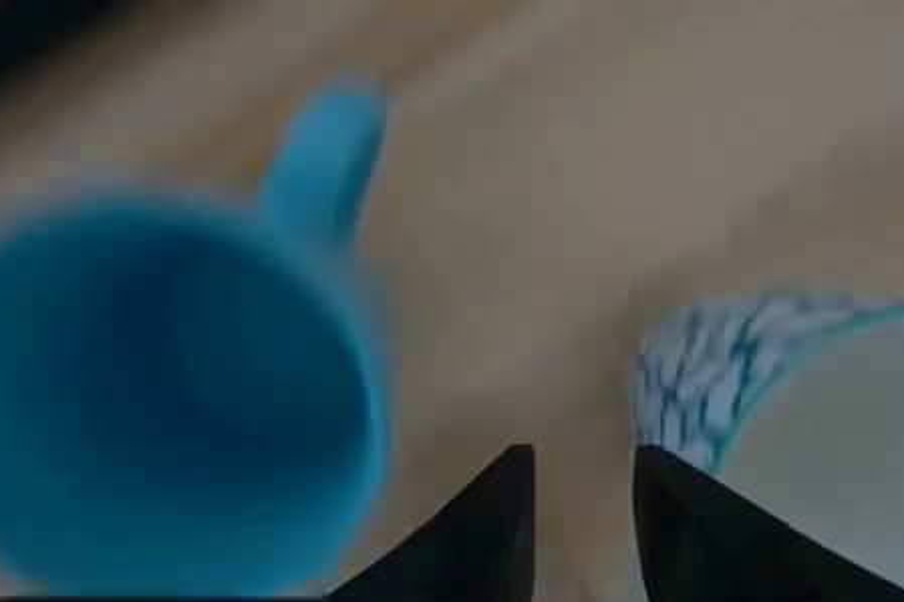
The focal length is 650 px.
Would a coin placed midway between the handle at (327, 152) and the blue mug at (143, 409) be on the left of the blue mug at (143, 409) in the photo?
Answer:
No
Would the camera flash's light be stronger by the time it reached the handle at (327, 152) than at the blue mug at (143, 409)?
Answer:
Yes
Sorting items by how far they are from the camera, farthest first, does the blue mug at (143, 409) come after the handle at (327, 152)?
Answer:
No
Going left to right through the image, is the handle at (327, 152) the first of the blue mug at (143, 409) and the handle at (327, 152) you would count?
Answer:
No
